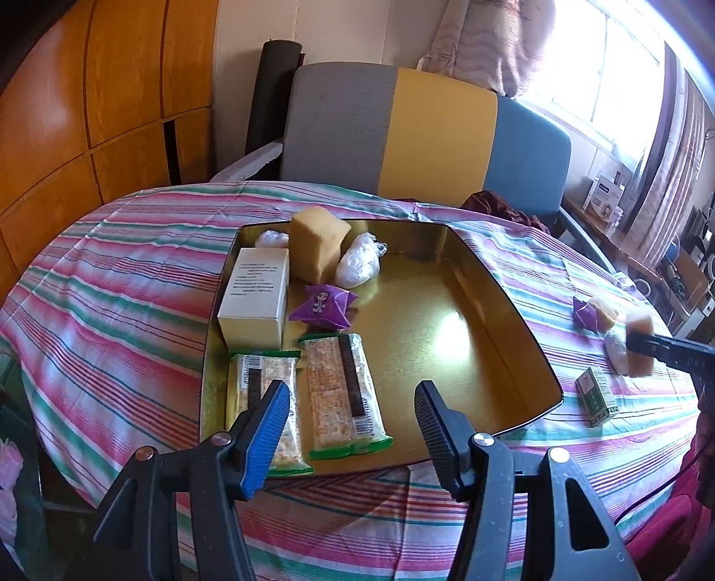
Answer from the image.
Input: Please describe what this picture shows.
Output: A gold-coloured tray holding packaged items and a tan block rests on a striped cloth, with blue-tipped gripper jaws in the foreground, a multicoloured backrest behind it and a bright window to the right.
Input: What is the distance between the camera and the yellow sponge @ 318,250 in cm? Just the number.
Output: 27.3
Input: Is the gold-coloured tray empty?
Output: No, the tray holds several items.
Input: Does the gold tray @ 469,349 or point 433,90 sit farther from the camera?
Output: point 433,90
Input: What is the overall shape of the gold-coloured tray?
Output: Rectangular with rounded corners
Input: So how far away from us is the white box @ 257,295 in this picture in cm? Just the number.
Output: 22.2
